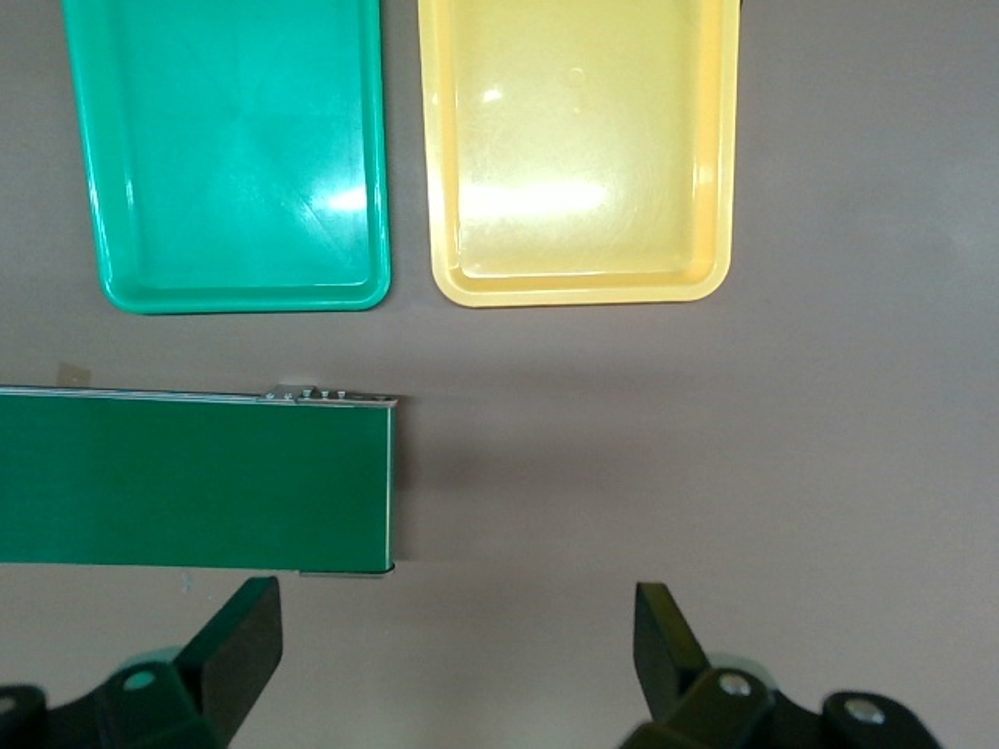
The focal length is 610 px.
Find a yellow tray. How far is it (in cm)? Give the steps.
Pixel: (581, 116)
Opposite edges: (428, 152), (732, 152)
Size in the image = 732 − 428 = 304 px
Real size ≈ 26.3 cm
Distance from the camera = focal length × real size / size in the image = 610 × 26.3 / 304 = 52.8 cm
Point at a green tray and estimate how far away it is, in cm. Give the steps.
Pixel: (234, 133)
Opposite edges: (84, 157), (382, 151)
Size in the image = √((382 − 84)² + (157 − 151)²) = 298 px
Real size ≈ 24.9 cm
Distance from the camera = focal length × real size / size in the image = 610 × 24.9 / 298 = 51.0 cm
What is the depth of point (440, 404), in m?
0.574
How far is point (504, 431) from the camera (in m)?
0.580
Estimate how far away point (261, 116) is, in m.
0.523
